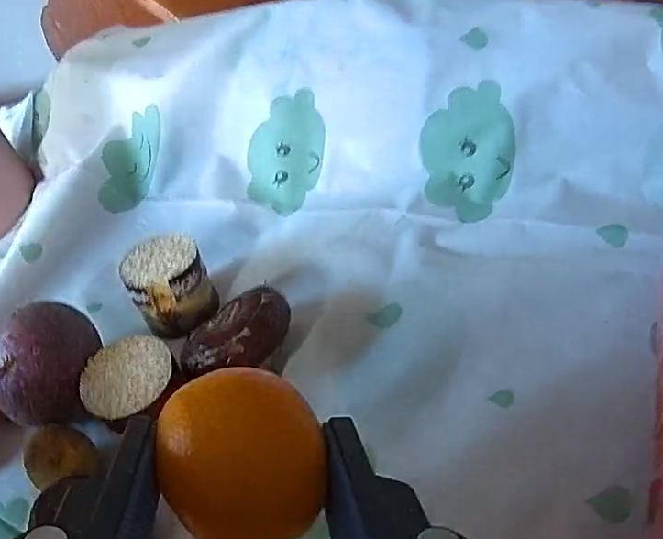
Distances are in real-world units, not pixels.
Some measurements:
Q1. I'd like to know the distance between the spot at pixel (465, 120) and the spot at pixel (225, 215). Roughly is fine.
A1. 12cm

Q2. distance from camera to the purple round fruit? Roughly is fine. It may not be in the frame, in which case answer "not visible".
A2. 17cm

